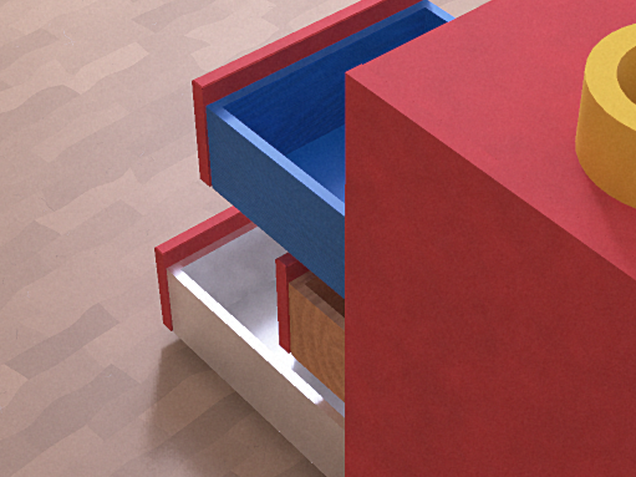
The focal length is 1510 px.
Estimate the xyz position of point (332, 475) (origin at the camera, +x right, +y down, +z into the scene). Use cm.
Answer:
(1.2, 18.3, 117.1)

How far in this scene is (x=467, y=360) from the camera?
89.2cm

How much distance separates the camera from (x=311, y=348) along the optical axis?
43.27 inches

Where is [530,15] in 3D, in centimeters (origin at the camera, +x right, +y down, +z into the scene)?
(12.7, -13.3, 89.6)

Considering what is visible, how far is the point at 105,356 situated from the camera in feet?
4.25

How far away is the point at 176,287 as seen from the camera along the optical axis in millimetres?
1249

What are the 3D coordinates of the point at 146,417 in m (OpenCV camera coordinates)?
(-0.140, 0.147, 1.245)

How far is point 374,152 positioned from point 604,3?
0.566 feet

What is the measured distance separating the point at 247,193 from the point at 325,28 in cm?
13.6

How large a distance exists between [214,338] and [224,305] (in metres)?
0.08

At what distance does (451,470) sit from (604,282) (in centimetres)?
26.0

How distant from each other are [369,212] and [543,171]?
145 millimetres

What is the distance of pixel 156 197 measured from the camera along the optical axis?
1.45 meters

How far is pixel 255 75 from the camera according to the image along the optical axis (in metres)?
1.07

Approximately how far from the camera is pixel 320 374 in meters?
1.11

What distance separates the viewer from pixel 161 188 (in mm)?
1454

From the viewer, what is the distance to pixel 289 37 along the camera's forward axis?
108.8 cm
